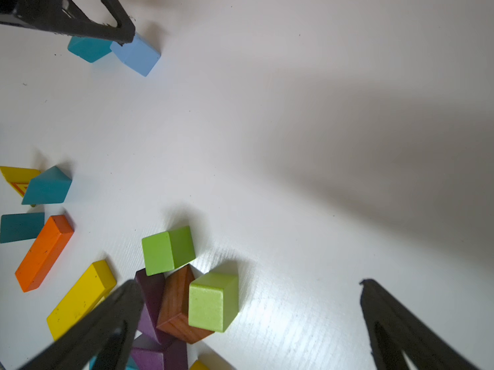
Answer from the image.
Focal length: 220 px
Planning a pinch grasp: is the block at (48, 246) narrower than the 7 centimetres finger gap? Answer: Yes.
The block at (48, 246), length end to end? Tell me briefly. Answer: Probably 9.2 centimetres.
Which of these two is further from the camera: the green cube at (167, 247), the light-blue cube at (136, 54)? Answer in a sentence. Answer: I'd go with the light-blue cube.
